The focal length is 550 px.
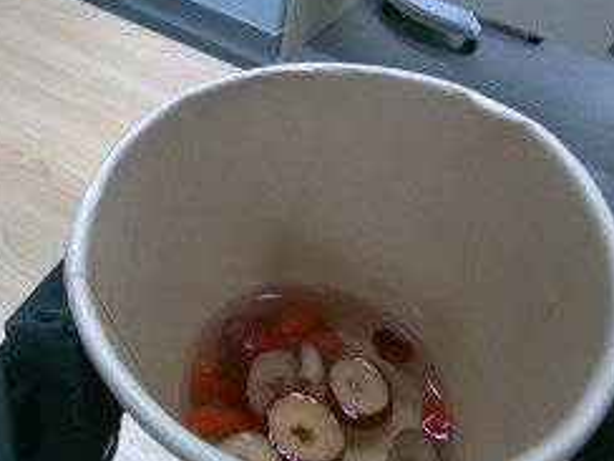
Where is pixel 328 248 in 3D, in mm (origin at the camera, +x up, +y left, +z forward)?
(-4, -5, 141)

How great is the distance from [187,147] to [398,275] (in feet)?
0.212

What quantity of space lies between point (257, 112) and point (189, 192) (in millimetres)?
21

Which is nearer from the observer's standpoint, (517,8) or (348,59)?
(517,8)

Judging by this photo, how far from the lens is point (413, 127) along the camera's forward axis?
4.24 inches

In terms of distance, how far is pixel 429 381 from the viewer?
5.29 inches

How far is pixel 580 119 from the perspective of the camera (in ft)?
5.643

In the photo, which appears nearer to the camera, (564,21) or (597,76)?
(564,21)

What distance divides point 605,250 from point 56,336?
0.240 feet

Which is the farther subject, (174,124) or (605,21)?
(605,21)

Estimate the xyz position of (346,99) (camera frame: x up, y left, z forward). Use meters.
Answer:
(0.026, -0.008, 0.108)

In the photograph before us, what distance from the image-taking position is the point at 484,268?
0.350ft

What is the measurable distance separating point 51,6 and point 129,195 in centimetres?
47.1

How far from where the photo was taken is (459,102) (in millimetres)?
98

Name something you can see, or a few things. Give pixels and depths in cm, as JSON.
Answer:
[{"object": "paper cup", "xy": [348, 298], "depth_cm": 15.0}]

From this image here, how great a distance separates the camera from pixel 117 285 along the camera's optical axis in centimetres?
8.3

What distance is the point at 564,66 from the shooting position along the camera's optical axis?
194.2 centimetres

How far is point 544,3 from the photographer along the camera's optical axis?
49.83 inches
